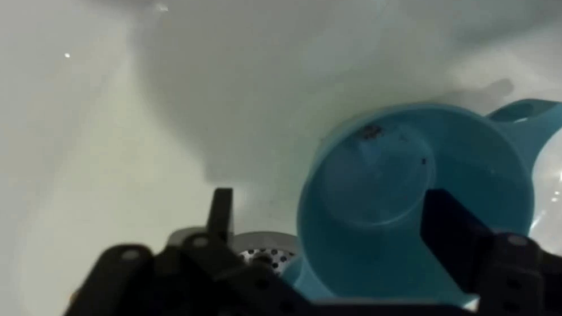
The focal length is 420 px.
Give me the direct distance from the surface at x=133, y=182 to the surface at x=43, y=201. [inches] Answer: 2.0 inches
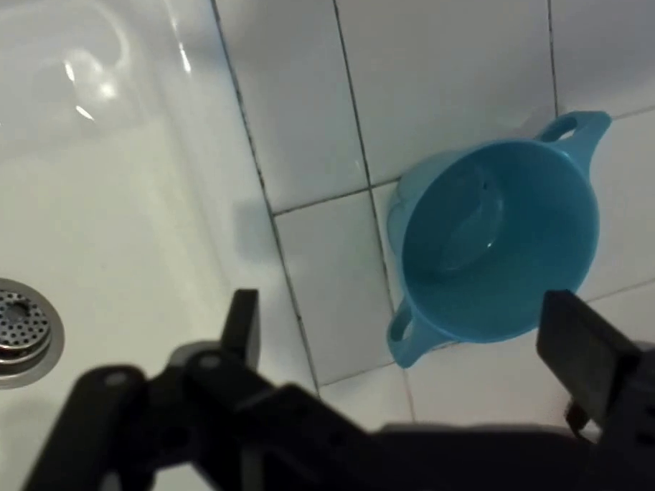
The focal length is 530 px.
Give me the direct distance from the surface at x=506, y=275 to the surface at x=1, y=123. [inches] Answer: 15.4 inches
